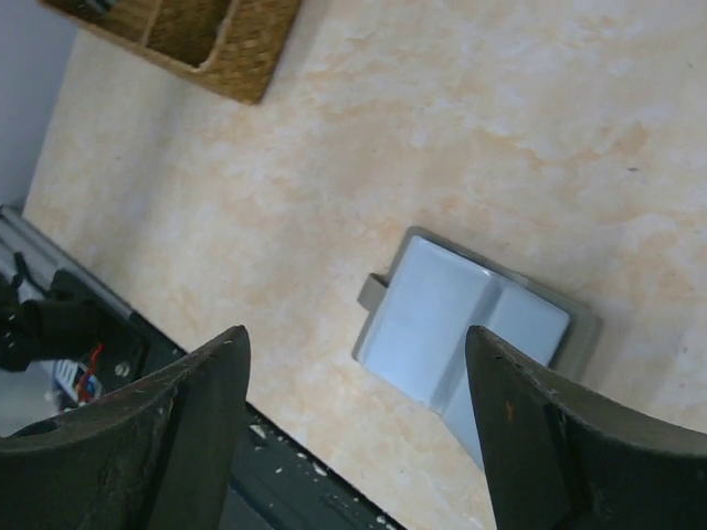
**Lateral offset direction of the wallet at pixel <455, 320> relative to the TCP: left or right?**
Right, that's it.

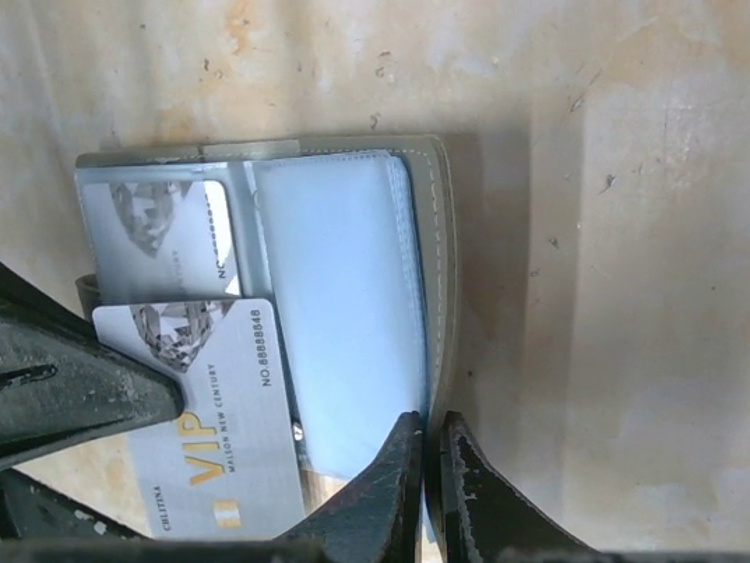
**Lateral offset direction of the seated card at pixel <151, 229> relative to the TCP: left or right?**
Left, that's it.

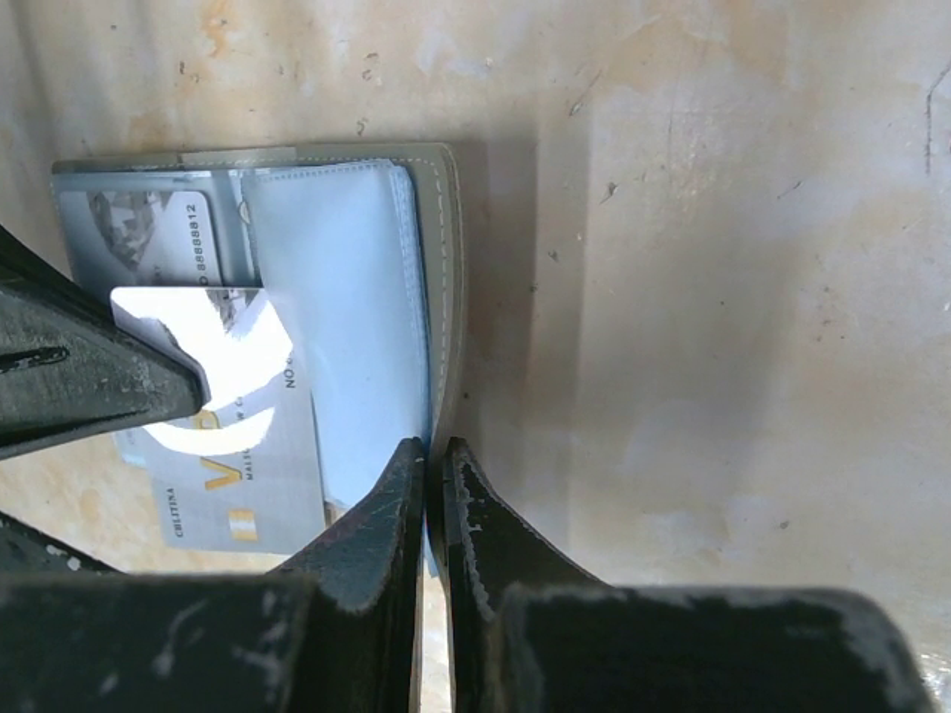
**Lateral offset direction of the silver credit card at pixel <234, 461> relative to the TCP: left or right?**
Left, that's it.

